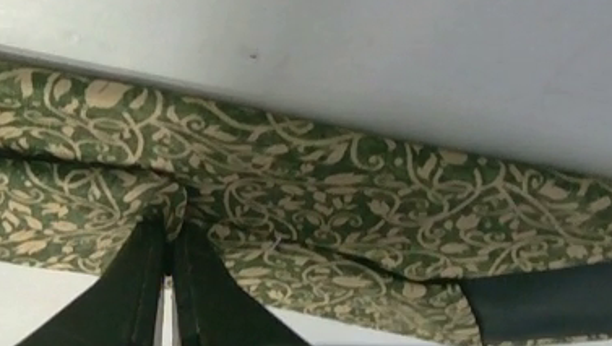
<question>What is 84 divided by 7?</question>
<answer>12</answer>
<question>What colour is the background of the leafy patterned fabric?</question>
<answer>Dark green</answer>
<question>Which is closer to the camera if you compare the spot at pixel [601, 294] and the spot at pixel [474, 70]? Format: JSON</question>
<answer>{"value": "spot at pixel [474, 70]"}</answer>
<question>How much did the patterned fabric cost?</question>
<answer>The photo doesn't show what the fabric cost, so I can't tell.</answer>
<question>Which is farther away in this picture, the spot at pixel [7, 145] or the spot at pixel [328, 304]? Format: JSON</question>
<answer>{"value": "spot at pixel [328, 304]"}</answer>
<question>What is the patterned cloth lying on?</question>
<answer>It is lying on a pale, plain surface.</answer>
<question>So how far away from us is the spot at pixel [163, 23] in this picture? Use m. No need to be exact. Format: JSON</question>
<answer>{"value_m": 0.10}</answer>
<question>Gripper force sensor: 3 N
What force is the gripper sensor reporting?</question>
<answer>The gripper force sensor reports 3 N.</answer>
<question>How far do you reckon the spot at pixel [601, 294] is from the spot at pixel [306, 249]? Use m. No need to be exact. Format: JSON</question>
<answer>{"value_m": 0.07}</answer>
